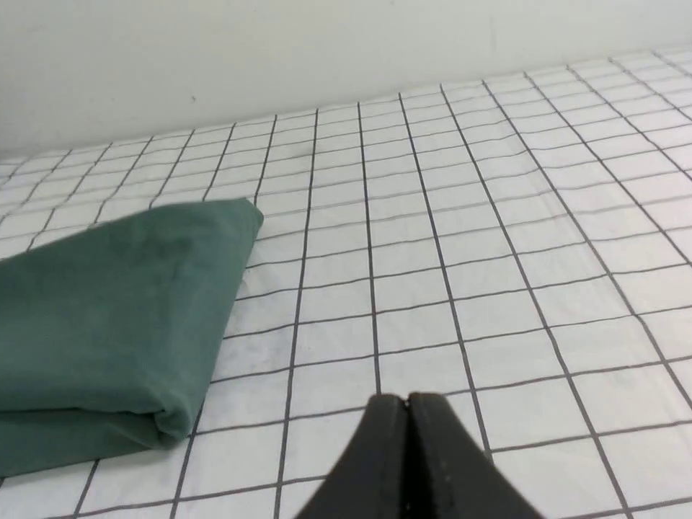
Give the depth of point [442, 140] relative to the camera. 61.4cm
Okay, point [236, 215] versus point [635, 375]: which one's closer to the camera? point [635, 375]
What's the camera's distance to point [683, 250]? 39.3cm
